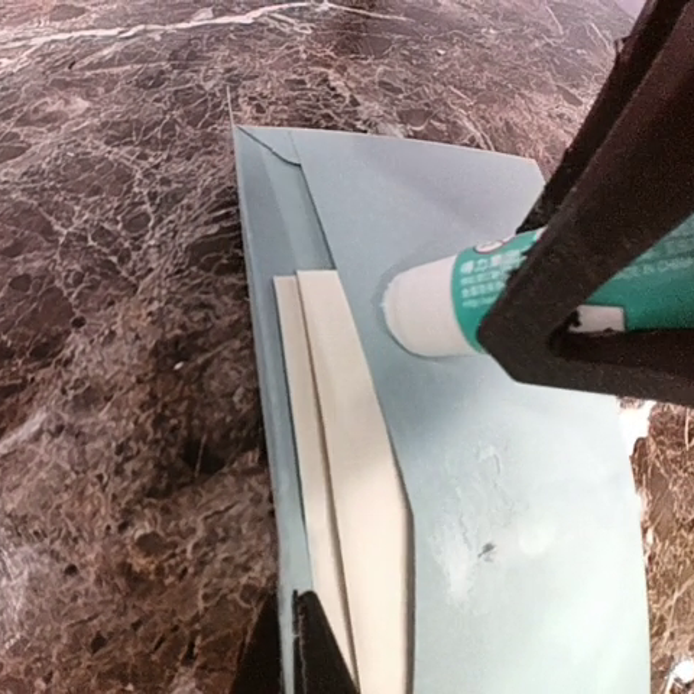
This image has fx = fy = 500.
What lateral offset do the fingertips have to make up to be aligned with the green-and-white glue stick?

Right 0.055 m.

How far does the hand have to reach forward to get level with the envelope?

0.010 m.

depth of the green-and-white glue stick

0.052 m.

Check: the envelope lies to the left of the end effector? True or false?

False.

